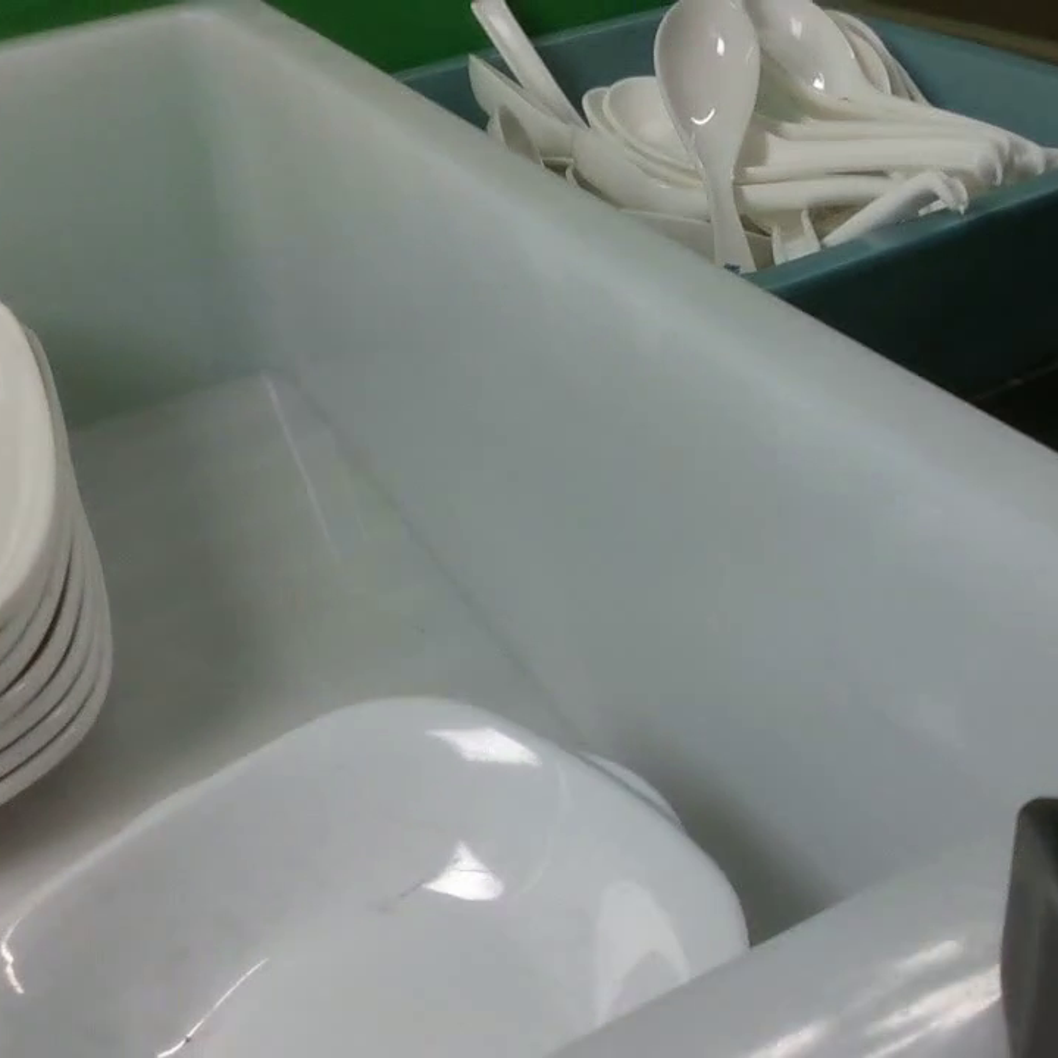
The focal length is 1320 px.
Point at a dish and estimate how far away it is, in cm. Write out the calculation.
Location: (363, 898)
Edge pixels: (58, 877), (725, 877)
Apparent size = 725 - 58 = 667 px
True size ≈ 13.2 cm
Depth = focal length · true size / apparent size = 1320 · 13.2 / 667 = 26.1 cm
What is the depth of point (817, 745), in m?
0.249
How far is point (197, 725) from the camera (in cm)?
40.1
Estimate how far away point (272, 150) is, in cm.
48.5
